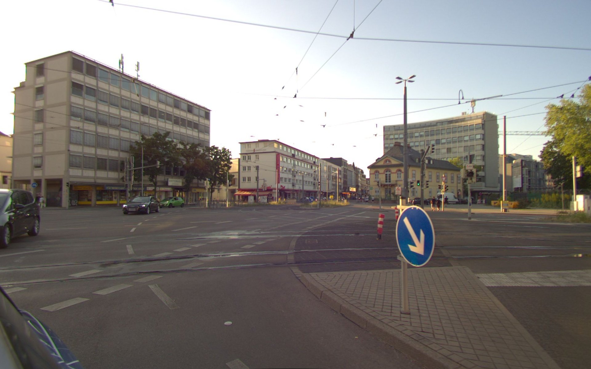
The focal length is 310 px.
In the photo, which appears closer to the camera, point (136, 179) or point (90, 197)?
point (90, 197)

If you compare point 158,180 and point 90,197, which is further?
point 158,180

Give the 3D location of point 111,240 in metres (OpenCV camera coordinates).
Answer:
(-5.72, 1.76, 9.78)

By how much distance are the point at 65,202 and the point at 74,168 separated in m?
4.42

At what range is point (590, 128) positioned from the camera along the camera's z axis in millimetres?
55269

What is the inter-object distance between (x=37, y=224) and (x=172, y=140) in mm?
47554

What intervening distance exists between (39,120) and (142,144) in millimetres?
13209

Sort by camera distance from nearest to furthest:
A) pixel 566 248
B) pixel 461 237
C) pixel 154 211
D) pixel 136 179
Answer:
pixel 566 248 < pixel 461 237 < pixel 154 211 < pixel 136 179

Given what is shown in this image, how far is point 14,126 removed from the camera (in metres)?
43.7

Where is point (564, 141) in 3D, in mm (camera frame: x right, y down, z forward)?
(48762, -7179, 54669)

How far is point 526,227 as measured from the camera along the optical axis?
14404 mm

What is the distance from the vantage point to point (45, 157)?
4085 cm

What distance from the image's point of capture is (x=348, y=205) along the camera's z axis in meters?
53.6

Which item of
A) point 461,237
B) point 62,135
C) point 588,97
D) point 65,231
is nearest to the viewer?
point 461,237

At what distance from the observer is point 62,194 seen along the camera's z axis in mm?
38951

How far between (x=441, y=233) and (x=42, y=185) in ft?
159

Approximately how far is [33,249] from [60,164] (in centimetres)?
3927

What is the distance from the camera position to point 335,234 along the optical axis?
11358 mm

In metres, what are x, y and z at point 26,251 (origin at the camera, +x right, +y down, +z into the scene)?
(-6.40, 1.61, 7.42)

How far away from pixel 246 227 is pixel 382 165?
222 ft

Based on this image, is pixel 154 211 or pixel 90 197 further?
pixel 90 197

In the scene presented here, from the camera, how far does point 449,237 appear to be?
10628 mm

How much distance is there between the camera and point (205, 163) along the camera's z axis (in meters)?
54.1
